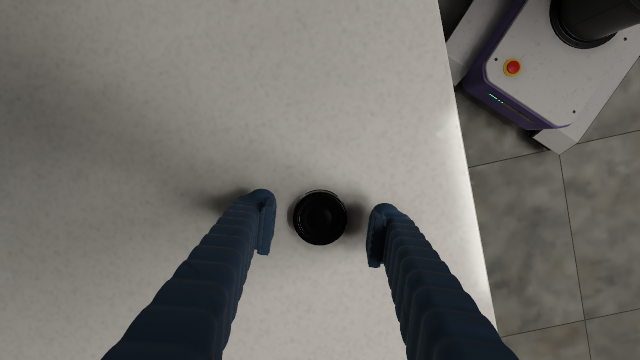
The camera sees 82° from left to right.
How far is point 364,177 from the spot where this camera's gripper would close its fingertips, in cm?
6.6

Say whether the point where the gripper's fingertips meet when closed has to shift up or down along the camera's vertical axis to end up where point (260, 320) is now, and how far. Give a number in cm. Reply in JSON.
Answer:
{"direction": "down", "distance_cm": 9.7}

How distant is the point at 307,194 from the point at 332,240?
47 mm

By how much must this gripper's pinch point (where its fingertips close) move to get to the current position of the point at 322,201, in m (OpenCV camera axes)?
(0.001, -0.019, 0.025)

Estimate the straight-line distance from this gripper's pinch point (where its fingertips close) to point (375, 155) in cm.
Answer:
8.4

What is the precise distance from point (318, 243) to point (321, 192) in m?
0.05

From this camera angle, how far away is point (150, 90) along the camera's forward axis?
1.076ft

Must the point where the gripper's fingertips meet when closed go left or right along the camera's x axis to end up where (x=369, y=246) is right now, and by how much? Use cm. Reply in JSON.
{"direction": "right", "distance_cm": 3.6}

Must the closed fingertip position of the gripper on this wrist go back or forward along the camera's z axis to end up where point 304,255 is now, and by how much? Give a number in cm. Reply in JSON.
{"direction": "forward", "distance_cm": 4.3}

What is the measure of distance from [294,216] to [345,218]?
0.05 meters

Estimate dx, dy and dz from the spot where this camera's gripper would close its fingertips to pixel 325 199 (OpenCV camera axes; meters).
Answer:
(0.004, -0.021, 0.025)

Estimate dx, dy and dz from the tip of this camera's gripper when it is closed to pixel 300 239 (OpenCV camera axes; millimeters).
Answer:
(-19, 18, 41)

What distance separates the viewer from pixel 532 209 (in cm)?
125.7

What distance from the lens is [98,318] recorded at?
35.1 centimetres

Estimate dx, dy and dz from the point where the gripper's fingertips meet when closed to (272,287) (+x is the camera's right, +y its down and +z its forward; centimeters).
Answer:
(-4.6, 6.4, 4.6)

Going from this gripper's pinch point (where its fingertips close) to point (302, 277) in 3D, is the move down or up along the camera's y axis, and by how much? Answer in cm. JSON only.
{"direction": "down", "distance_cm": 5.4}

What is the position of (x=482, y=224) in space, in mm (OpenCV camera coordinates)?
(561, 154, 1263)

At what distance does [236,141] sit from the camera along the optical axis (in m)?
0.33

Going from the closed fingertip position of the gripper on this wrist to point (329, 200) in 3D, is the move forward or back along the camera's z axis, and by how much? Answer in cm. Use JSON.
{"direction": "forward", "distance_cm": 2.5}

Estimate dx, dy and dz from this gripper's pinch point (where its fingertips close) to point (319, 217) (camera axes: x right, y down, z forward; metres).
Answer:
(-0.002, -0.005, 0.026)
